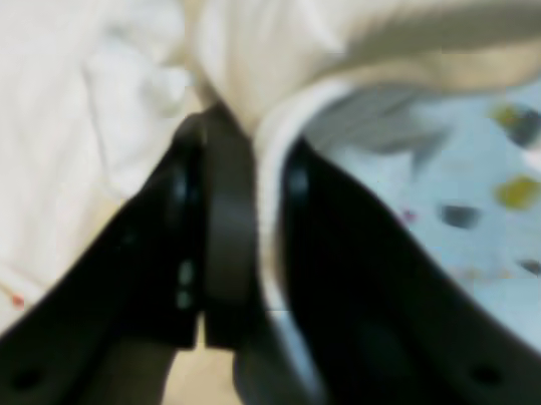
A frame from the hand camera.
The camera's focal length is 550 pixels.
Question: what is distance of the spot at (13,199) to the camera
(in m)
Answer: It's 0.28 m away.

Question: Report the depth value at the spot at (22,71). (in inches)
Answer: Estimated at 11 in.

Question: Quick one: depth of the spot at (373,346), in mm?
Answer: Approximately 71 mm.

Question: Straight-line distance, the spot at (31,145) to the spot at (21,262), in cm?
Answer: ~6 cm

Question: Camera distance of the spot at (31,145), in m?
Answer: Its depth is about 0.28 m.

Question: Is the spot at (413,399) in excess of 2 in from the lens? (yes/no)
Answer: yes

